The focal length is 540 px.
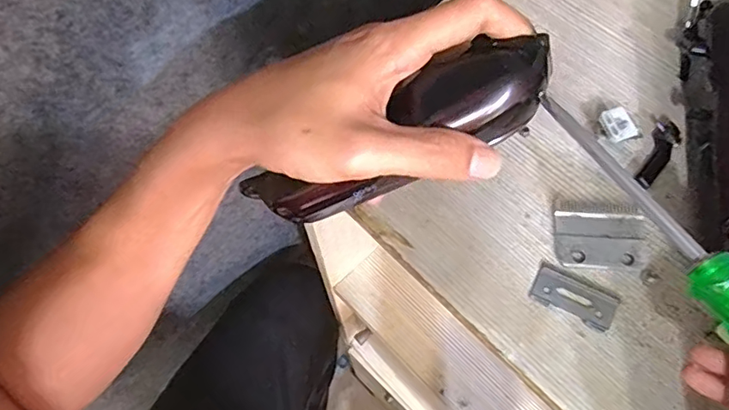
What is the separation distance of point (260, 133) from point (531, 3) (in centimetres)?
22.1

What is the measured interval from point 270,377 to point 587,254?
0.44 metres

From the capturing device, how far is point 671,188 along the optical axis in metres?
0.30

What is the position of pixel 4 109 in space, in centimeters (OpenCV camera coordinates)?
(-22.6, -6.0, 33.8)

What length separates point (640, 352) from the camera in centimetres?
26.7

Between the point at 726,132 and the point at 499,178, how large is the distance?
0.11 m

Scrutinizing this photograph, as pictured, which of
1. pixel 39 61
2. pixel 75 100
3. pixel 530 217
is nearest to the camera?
pixel 530 217

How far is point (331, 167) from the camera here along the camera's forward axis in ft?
0.81

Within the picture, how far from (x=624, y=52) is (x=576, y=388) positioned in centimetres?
21.4

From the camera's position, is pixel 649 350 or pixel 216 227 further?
pixel 216 227

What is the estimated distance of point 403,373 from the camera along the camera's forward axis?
80.2 centimetres

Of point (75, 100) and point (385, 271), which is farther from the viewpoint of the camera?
point (385, 271)

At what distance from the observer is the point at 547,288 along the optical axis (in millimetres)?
282

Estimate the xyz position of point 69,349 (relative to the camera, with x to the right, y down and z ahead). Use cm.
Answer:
(-17.9, 8.8, 32.7)

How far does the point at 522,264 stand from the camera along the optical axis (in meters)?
0.29

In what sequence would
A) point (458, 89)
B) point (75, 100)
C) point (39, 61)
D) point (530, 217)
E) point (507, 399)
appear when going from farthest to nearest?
point (507, 399)
point (75, 100)
point (39, 61)
point (530, 217)
point (458, 89)

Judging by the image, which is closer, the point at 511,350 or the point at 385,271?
the point at 511,350

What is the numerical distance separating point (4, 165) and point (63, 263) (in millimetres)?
106

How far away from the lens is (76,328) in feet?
1.05

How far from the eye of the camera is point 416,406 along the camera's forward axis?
0.79 m

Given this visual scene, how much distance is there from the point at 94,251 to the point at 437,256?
189 millimetres

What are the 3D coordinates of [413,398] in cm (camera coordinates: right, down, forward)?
(7.2, 28.3, 79.3)

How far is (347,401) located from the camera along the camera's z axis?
1.11 meters
